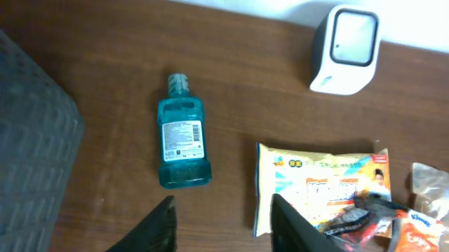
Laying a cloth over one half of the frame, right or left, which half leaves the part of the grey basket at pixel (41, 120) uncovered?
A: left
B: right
B

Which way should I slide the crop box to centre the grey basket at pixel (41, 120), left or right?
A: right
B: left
B

